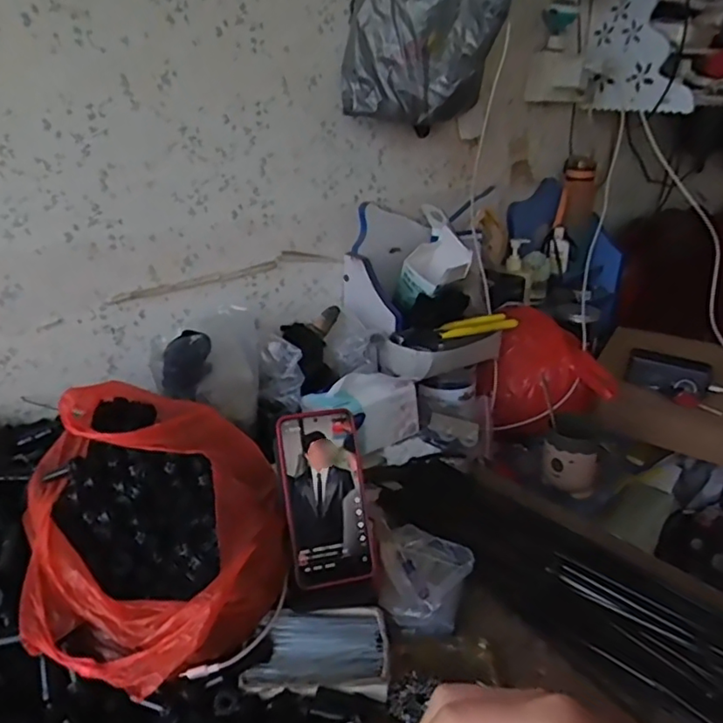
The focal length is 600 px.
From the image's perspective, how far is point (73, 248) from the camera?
736mm

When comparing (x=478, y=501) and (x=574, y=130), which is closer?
(x=478, y=501)

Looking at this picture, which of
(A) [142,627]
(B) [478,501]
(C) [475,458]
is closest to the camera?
(A) [142,627]

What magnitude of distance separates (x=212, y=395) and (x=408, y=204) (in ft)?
1.70

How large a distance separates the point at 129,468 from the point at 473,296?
706 mm

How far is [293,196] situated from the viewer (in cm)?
91.8

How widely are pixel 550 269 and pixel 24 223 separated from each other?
102.8 centimetres

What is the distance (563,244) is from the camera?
133.2cm

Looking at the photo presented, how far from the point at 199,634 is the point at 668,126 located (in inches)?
50.06

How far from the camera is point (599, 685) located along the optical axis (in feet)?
1.79

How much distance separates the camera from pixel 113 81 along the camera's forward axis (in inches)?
27.61

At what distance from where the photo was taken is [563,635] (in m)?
0.59

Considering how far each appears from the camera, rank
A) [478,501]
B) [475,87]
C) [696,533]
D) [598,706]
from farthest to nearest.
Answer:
[696,533]
[475,87]
[478,501]
[598,706]

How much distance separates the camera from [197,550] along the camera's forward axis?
1.769ft

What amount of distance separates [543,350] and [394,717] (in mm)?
653

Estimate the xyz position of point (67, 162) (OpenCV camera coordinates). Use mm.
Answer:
(-341, -230, 701)

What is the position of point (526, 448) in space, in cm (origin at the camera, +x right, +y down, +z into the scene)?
(28.1, 14.8, 102.7)

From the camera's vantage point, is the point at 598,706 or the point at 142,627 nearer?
the point at 142,627

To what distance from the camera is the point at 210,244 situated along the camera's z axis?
0.85 m

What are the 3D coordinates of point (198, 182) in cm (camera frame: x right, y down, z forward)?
(-22.0, -24.1, 81.5)

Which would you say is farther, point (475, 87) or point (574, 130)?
point (574, 130)

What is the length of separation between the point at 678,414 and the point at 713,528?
41.5 centimetres

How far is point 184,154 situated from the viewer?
0.79 meters
